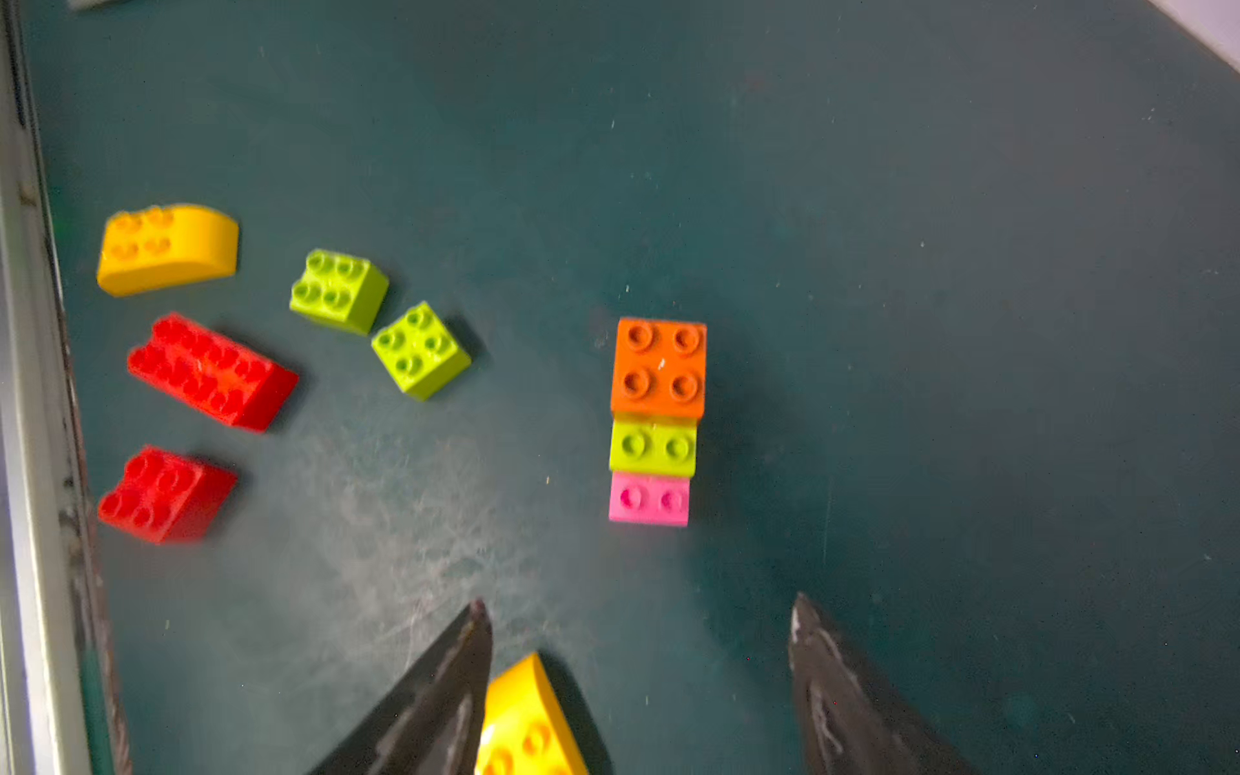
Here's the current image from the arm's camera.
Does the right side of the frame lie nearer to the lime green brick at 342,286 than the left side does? no
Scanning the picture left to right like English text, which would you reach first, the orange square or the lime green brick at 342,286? the lime green brick
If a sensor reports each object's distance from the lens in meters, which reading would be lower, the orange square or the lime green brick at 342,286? the orange square
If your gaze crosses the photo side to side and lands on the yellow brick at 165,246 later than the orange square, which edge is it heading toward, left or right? left
